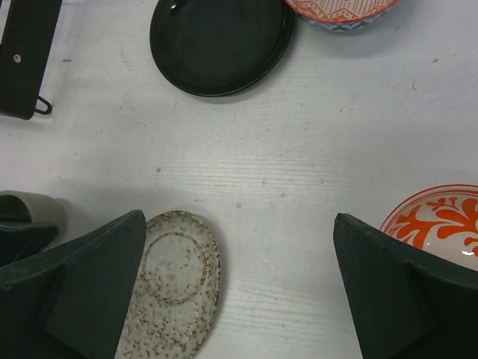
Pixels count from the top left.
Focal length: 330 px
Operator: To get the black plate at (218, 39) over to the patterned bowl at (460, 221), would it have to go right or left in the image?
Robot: Right.
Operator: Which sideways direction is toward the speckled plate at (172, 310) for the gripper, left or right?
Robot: Left.
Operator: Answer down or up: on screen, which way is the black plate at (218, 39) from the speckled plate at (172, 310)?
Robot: Up.
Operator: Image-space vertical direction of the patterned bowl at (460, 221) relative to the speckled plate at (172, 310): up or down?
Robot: Up.
